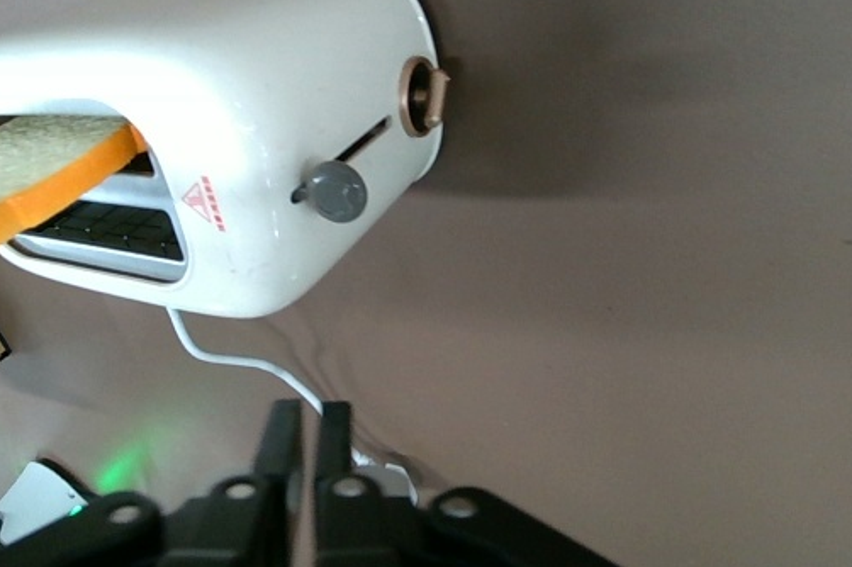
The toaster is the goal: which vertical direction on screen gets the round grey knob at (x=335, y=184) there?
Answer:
Up
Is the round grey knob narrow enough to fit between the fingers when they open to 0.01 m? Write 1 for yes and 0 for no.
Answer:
0
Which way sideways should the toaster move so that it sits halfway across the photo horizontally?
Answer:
Right
